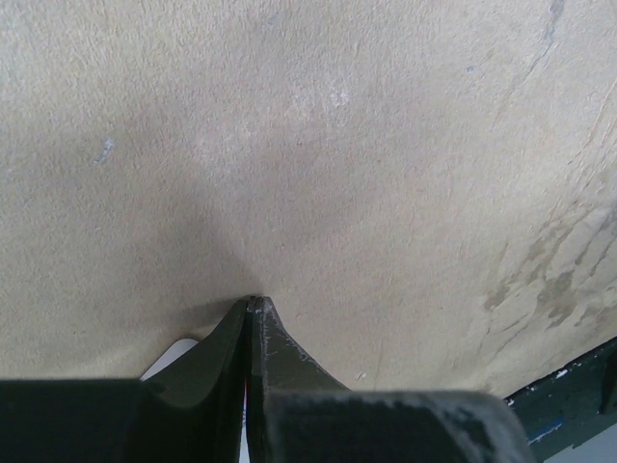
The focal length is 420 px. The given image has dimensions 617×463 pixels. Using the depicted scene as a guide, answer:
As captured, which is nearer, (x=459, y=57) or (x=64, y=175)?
(x=64, y=175)

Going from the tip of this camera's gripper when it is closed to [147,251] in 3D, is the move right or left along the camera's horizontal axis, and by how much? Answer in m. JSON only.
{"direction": "left", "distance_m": 0.029}

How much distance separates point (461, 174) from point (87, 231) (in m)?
0.13

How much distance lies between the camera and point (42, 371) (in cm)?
12.6

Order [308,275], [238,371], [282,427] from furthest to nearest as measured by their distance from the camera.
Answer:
1. [308,275]
2. [238,371]
3. [282,427]

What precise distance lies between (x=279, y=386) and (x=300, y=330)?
0.307 ft

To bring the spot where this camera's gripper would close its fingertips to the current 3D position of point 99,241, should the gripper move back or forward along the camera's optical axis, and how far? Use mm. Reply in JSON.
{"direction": "back", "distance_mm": 32}

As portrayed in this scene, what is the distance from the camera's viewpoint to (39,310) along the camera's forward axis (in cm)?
11.6

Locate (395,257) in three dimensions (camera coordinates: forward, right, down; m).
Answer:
(0.170, 0.035, 0.010)

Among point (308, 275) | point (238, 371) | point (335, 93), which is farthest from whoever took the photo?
point (308, 275)

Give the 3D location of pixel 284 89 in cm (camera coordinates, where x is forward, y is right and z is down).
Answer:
(11.7, -0.7, -4.0)

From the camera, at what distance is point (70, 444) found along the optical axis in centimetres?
2.9

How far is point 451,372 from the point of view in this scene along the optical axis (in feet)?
0.77

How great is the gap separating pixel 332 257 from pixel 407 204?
35 mm

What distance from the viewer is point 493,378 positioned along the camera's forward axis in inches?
10.21

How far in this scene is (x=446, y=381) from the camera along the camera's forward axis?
238 millimetres

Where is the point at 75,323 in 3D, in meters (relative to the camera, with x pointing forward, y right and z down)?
(0.123, -0.073, 0.029)

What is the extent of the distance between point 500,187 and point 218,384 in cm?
14.7

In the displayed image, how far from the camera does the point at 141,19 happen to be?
0.309 feet

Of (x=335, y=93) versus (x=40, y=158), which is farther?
(x=335, y=93)

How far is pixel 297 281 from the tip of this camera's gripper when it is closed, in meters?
0.02

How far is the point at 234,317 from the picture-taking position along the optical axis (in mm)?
117

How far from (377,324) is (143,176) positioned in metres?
0.12

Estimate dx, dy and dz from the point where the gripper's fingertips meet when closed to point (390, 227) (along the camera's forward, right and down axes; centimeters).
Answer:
(1.4, 5.1, -2.7)

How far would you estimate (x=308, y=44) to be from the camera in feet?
0.38

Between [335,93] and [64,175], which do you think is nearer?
[64,175]

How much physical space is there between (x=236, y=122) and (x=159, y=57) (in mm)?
26
